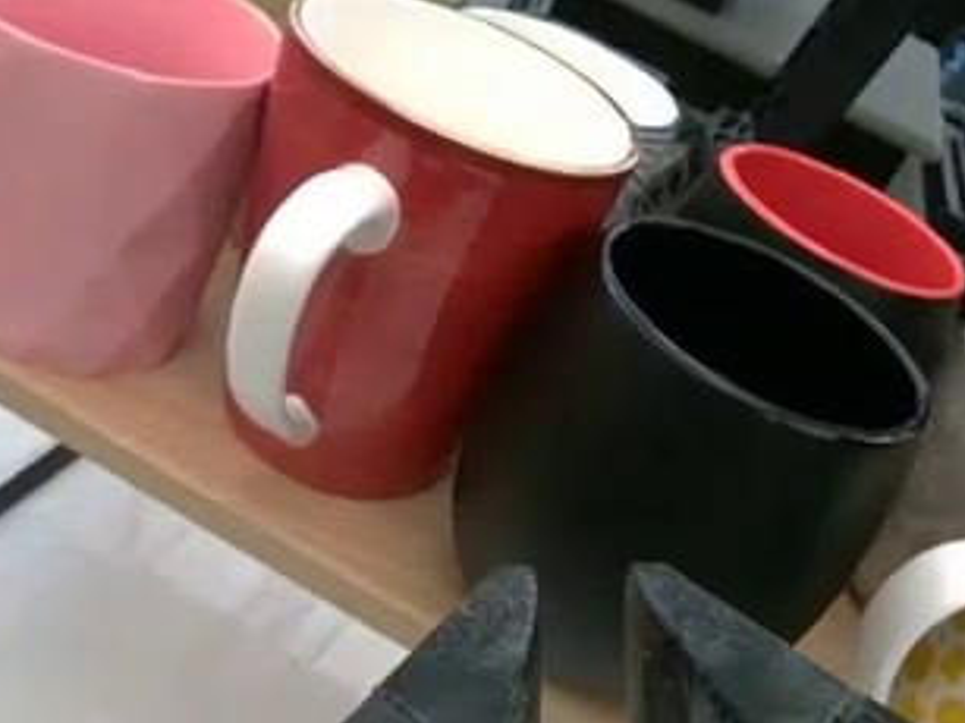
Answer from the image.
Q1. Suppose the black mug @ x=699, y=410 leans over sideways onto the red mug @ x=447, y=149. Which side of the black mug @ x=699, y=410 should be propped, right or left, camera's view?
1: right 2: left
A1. 2

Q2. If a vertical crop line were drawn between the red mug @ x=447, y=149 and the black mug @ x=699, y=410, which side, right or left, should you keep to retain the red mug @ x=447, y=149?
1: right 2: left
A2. 2

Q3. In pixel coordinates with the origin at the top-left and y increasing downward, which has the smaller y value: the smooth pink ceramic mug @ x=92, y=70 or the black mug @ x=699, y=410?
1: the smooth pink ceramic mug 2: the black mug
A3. 1

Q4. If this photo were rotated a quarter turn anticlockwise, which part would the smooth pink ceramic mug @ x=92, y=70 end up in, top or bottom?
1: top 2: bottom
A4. 2

